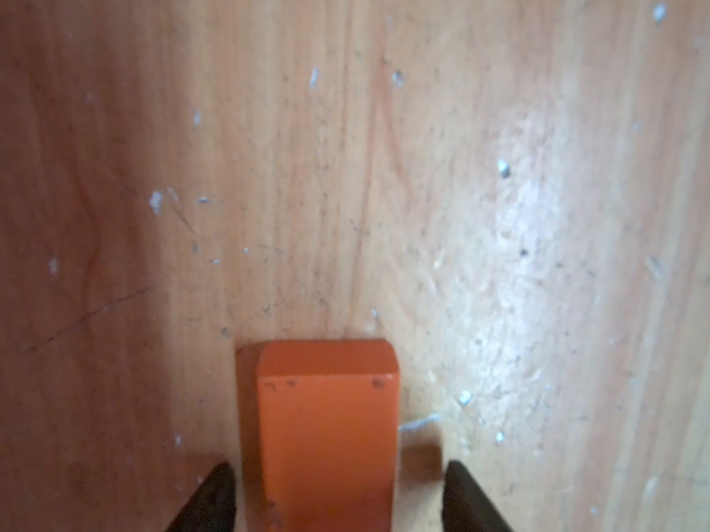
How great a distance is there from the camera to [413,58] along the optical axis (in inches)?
3.01

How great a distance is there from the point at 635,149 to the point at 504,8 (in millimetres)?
41

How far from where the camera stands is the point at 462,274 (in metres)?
0.088

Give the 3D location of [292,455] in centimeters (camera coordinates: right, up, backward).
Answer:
(-1.3, -3.8, -7.9)

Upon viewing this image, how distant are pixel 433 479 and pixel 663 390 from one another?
63mm

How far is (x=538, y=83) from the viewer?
8.0 cm

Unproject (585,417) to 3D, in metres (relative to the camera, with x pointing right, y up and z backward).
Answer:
(0.059, -0.037, -0.100)

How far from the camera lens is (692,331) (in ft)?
0.318

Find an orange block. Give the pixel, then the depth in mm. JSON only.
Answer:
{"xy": [327, 409], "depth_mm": 77}

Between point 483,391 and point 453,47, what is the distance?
0.074m

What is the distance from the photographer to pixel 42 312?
0.266 feet

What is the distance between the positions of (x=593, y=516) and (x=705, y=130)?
0.096 metres

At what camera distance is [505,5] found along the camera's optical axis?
0.076 metres

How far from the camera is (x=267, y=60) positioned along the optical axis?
74 millimetres

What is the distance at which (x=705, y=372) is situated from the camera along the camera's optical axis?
0.328ft

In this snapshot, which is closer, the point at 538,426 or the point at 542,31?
the point at 542,31
